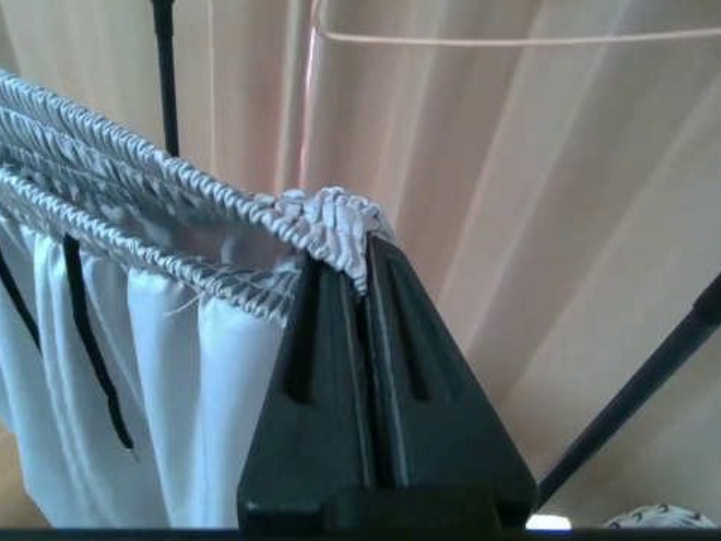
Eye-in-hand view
> Tell me the distance from the viewpoint to the surface at (675, 253).
approx. 24.6 in
> So how far is the surface at (62, 81) from the surface at (670, 74)?
approx. 45.6 in
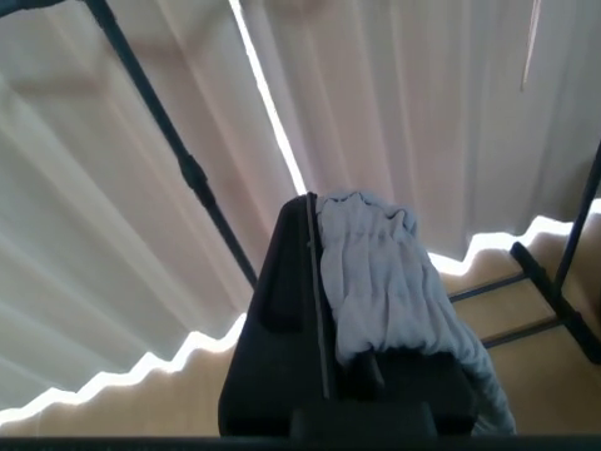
> Tell me the distance from the viewpoint to the surface at (362, 152).
approx. 36.2 in
> So how far is the surface at (542, 346) from the surface at (318, 36)?
approx. 38.4 in
